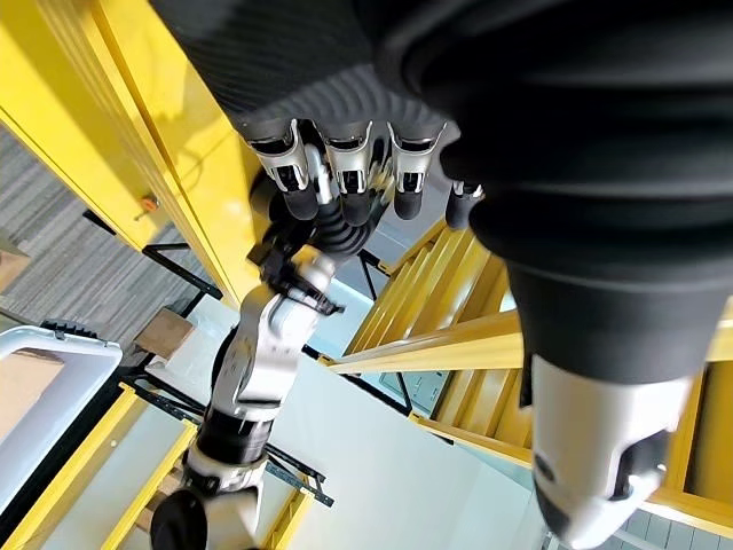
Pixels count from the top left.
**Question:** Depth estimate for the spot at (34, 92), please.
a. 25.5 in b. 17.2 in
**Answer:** a.

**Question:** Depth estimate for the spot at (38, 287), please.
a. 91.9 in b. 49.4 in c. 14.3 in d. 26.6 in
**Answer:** b.

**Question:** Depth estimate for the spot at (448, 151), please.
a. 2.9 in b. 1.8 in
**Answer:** a.

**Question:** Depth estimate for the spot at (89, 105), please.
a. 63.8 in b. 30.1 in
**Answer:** b.

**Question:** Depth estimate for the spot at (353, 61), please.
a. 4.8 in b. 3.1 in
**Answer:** b.

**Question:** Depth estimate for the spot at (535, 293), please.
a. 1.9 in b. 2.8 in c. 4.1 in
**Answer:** b.

